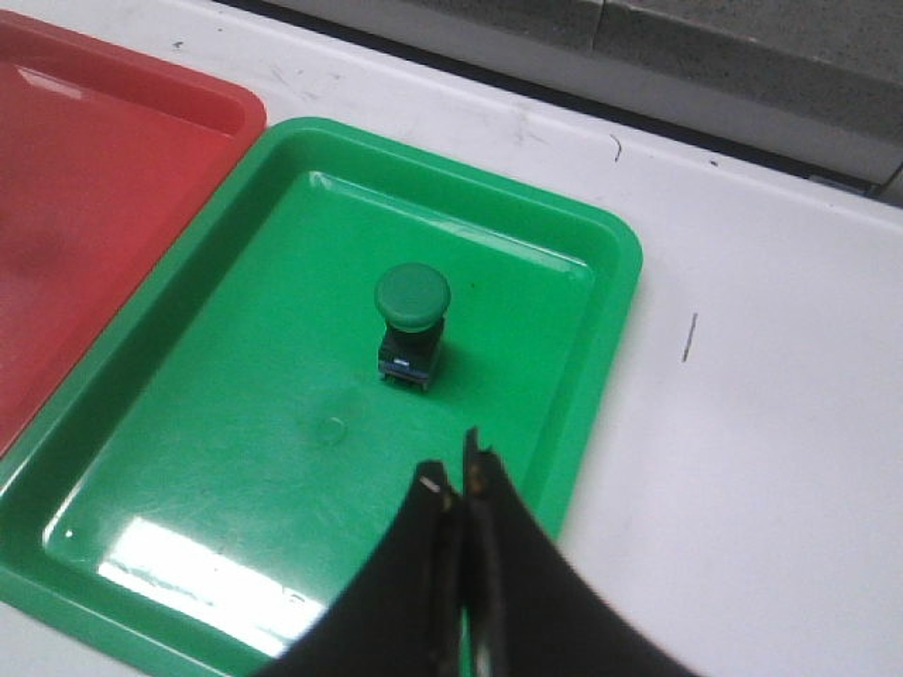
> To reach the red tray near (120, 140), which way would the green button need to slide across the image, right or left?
Left.
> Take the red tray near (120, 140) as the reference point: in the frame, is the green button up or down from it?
Down.
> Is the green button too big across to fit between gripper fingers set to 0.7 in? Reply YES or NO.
YES.
